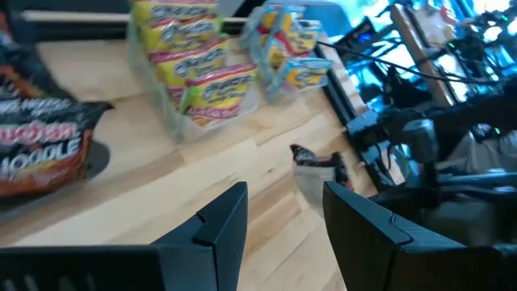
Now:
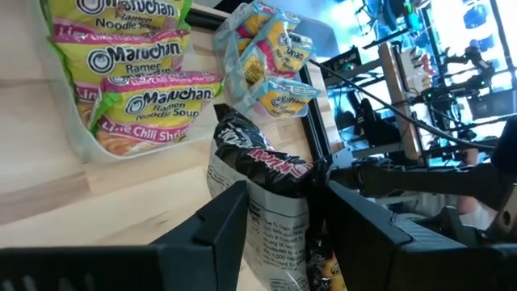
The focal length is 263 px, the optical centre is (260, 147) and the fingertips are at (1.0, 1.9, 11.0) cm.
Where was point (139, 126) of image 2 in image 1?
[209, 109]
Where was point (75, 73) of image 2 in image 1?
[169, 80]
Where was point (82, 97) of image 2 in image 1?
[173, 96]
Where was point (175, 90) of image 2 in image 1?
[229, 79]
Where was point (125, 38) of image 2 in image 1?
[190, 52]
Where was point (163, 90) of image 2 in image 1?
[222, 79]
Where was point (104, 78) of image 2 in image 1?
[186, 79]
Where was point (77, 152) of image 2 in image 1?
[172, 136]
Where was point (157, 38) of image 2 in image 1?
[209, 47]
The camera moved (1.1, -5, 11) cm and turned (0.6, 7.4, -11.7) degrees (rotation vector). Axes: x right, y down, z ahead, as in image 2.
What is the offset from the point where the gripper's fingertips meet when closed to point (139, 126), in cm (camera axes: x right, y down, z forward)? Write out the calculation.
In image 1: (209, 109)
Lens distortion: small
Corrected for the turn = (209, 109) rotated by (-0.6, -7.4, 11.7) degrees = (182, 97)
Shift in x = 182 − 139 = 43 px
Pixels from centre = 182 − 260 = -78 px
Depth = (focal length × move right − pixels from centre × move ahead) ÷ shift = (263 × 1.1 − (-78) × 11) ÷ 43 = (289.3 − (-858)) ÷ 43 = 1147.3 ÷ 43 = 26.7 cm
Right of the camera = (x − centre x) × depth ÷ focal length = (139 − 260) × 26.7 ÷ 263 = -12.3 cm
Down from the camera = (y − centre y) × depth ÷ focal length = (126 − 147) × 26.7 ÷ 263 = -2.1 cm
Offset = (right, down, depth) − fingertips = (-12.3, -2.1, 26.7) − (1.0, 1.9, 11.0) = (-13.3, -4.0, 15.7) cm
Between the fingers? no
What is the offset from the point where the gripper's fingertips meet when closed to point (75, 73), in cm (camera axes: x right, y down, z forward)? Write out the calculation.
In image 1: (169, 80)
Lens distortion: small
Corrected for the turn = (169, 80) rotated by (-0.6, -7.4, 11.7) degrees = (146, 58)
Shift in x = 146 − 75 = 71 px
Pixels from centre = 146 − 260 = -114 px
Depth = (focal length × move right − pixels from centre × move ahead) ÷ shift = (263 × 1.1 − (-114) × 11) ÷ 71 = (289.3 − (-1254)) ÷ 71 = 1543.3 ÷ 71 = 21.7 cm
Right of the camera ≈ -15.5 cm
Down from the camera ≈ -6.2 cm
Offset = (right, down, depth) − fingertips = (-15.5, -6.2, 21.7) − (1.0, 1.9, 11.0) = (-16.5, -8.1, 10.7) cm
Between the fingers? no
